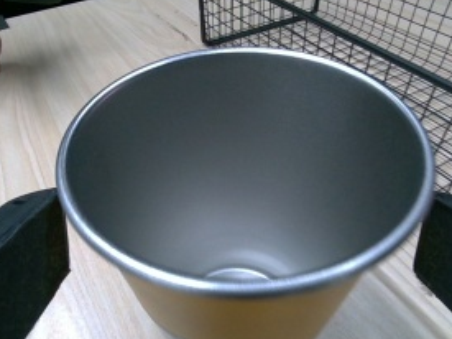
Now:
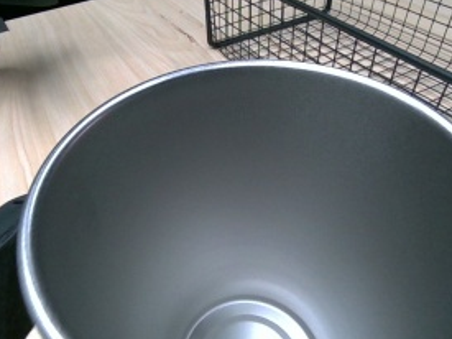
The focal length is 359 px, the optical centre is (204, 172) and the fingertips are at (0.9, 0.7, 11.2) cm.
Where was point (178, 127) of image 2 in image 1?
[176, 102]
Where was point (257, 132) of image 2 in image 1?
[243, 108]
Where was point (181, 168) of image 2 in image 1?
[178, 139]
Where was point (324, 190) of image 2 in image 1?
[303, 159]
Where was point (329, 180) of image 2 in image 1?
[307, 150]
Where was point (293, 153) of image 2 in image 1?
[274, 127]
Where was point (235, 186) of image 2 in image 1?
[225, 156]
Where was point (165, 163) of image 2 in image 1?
[165, 133]
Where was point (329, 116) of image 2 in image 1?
[304, 93]
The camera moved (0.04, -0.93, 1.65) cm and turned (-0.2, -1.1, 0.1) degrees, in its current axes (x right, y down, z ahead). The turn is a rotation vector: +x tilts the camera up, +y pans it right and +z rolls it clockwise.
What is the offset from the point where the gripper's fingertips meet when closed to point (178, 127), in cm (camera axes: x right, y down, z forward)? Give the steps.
Same point in image 1: (176, 102)
Lens distortion: small
Corrected for the turn = (176, 102) rotated by (0.2, 1.1, -0.1) degrees = (183, 101)
Shift in y = 101 - 127 = -26 px
Pixels from centre = 101 - 172 = -71 px
Depth = (focal length * move down - pixels from centre * move ahead) / shift = (359 * (-0.93) - (-71) * 1.65) / (-26) = (-333.87 - (-117.15)) / (-26) = -216.72 / (-26) = 8.3 cm
Right of the camera = (x - centre x) * depth / focal length = (178 - 204) * 8.3 / 359 = -0.6 cm
Down from the camera = (y - centre y) * depth / focal length = (127 - 172) * 8.3 / 359 = -1.0 cm
From the fingertips = (right, down, depth) - fingertips = (-0.6, -1.0, 8.3) - (0.9, 0.7, 11.2) = (-1.5, -1.7, -2.9) cm
Between the fingers? no
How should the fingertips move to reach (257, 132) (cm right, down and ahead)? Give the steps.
Same point in image 1: (243, 108)
Lens distortion: small
Corrected for the turn = (243, 108) rotated by (0.2, 1.1, -0.1) degrees = (250, 106)
Shift in y = 106 - 132 = -26 px
Pixels from centre = 106 - 172 = -66 px
Depth = (focal length * move down - pixels from centre * move ahead) / shift = (359 * (-0.93) - (-66) * 1.65) / (-26) = (-333.87 - (-108.9)) / (-26) = -224.97 / (-26) = 8.7 cm
Right of the camera = (x - centre x) * depth / focal length = (257 - 204) * 8.7 / 359 = 1.3 cm
Down from the camera = (y - centre y) * depth / focal length = (132 - 172) * 8.7 / 359 = -1.0 cm
From the fingertips = (right, down, depth) - fingertips = (1.3, -1.0, 8.7) - (0.9, 0.7, 11.2) = (0.4, -1.7, -2.5) cm
Between the fingers? no
